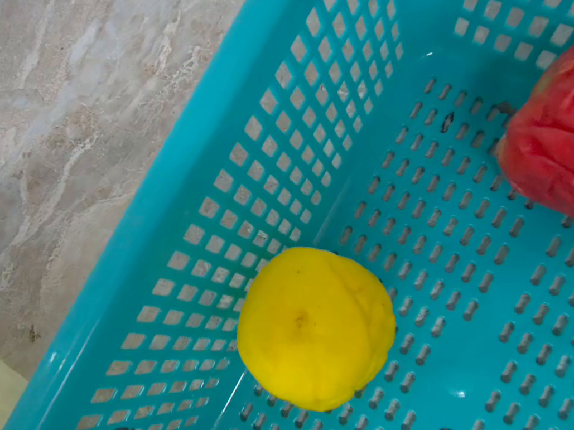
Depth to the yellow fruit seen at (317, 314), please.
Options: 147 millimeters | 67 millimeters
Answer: 147 millimeters
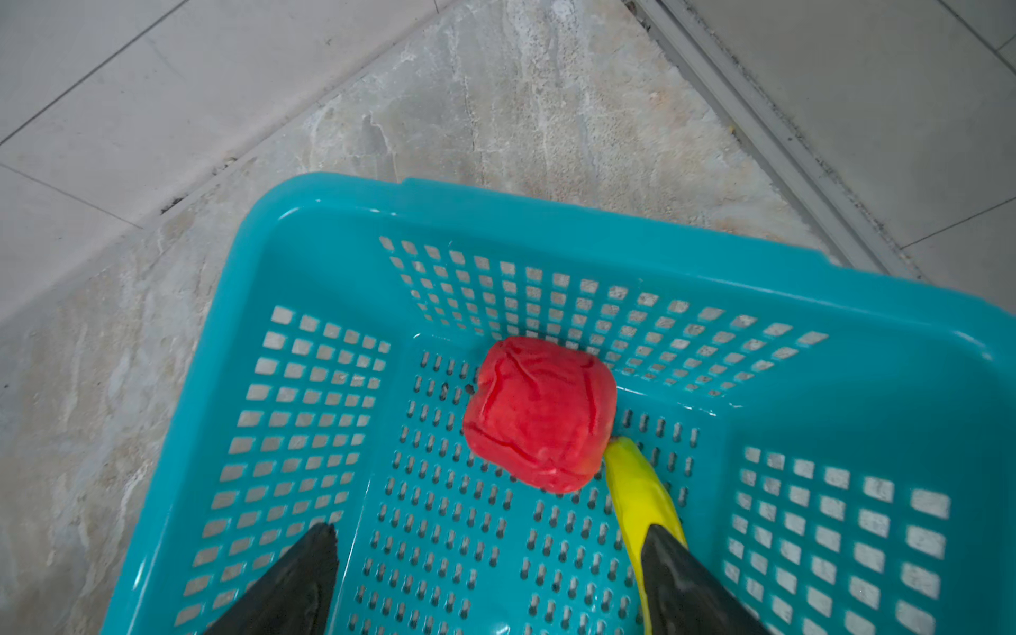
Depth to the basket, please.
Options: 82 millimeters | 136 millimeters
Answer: 136 millimeters
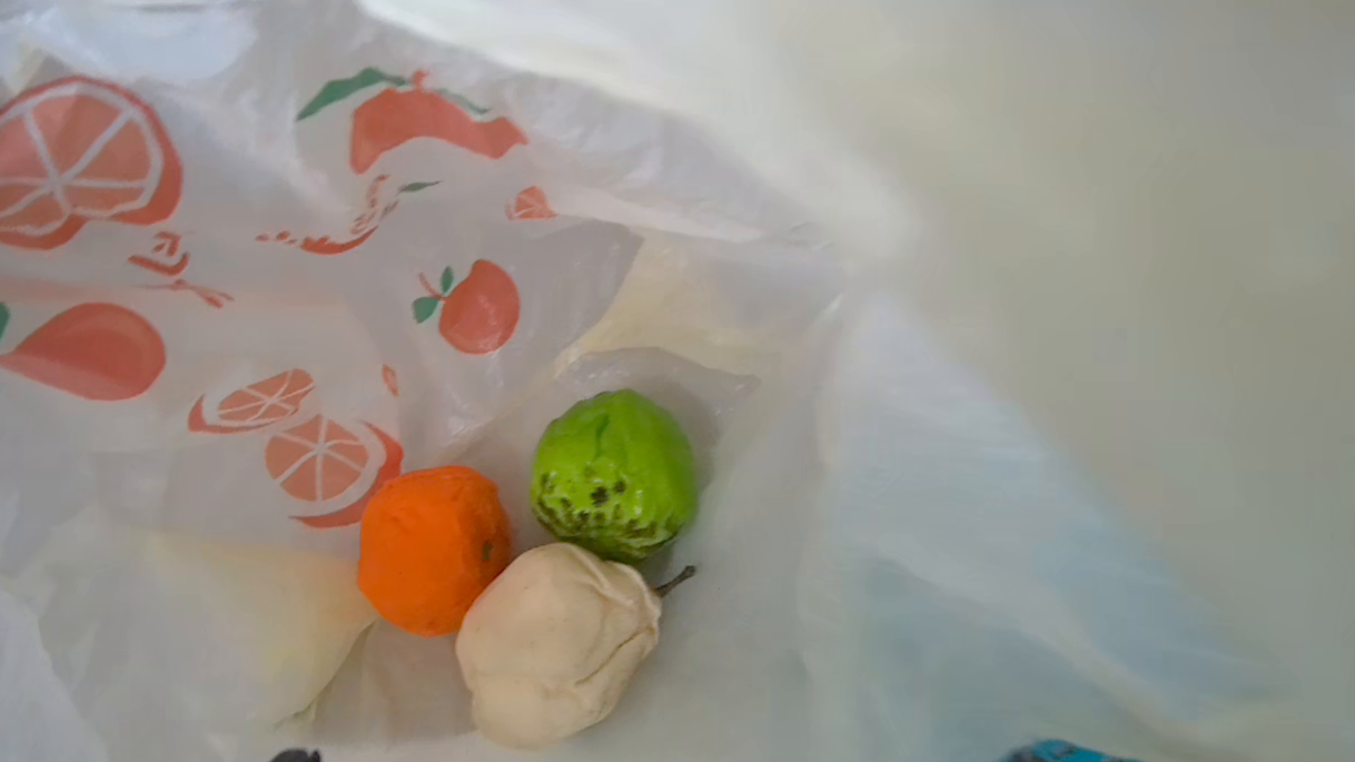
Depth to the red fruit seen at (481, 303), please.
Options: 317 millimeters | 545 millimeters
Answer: 317 millimeters
